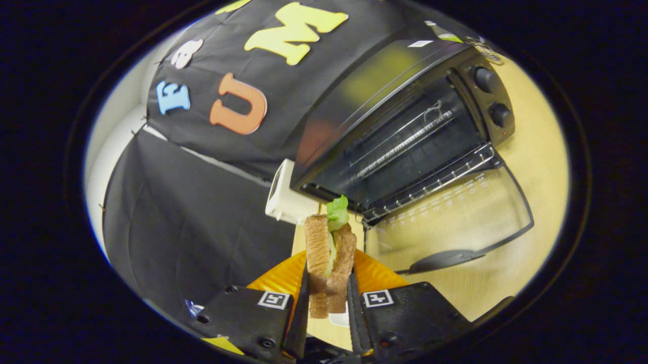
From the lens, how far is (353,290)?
0.249 ft

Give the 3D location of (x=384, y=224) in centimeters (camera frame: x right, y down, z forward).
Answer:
(11.7, 8.4, 32.4)

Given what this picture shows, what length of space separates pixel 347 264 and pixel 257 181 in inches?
34.80

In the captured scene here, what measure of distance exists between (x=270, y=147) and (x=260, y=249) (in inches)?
23.35

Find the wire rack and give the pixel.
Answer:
(430, 179)

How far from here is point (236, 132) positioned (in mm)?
671

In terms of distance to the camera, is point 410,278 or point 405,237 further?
point 405,237

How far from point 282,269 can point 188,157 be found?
100.1 centimetres

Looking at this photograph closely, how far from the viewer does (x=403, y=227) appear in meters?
0.28

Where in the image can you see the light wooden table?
(531, 167)

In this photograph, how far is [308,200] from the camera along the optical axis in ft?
1.69

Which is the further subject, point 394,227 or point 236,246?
point 236,246

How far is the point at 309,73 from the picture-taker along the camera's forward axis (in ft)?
1.44

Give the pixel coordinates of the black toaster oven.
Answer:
(405, 121)

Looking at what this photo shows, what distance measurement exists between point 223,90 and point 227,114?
14.3cm

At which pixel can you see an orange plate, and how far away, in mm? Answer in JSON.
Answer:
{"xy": [377, 273], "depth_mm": 92}

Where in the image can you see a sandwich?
(329, 253)

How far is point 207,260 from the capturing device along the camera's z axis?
1.886 ft

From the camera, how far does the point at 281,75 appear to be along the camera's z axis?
44.7cm

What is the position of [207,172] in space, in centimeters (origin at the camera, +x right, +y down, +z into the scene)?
(-65.8, -10.2, 72.7)

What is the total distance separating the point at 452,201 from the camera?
0.22 m
